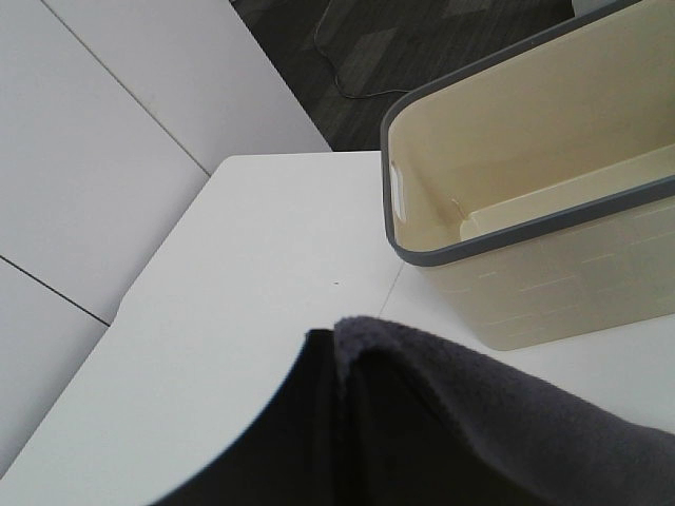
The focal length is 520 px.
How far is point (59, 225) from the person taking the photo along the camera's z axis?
992mm

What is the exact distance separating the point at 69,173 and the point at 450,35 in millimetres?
2076

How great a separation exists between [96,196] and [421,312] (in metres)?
0.72

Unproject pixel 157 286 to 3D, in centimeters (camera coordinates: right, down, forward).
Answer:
(-34.9, 11.0, 102.5)

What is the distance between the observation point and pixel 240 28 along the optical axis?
1.36 metres

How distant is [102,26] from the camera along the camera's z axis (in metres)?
1.06

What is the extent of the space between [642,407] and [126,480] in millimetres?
669

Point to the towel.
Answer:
(485, 423)

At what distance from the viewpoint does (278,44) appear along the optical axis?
3.59 metres

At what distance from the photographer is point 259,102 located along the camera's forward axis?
141.1cm

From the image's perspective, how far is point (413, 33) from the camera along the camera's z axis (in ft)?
9.06

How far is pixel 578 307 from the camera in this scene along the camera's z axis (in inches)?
19.74

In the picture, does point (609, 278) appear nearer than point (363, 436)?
No

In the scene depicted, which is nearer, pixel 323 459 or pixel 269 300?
pixel 323 459

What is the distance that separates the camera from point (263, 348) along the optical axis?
2.535 feet

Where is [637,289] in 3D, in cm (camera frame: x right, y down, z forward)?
(27.4, 5.4, 47.6)

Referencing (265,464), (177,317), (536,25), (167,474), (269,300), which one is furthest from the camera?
(536,25)

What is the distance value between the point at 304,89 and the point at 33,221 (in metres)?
2.23

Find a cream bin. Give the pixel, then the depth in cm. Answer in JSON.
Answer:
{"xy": [548, 286], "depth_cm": 47.5}
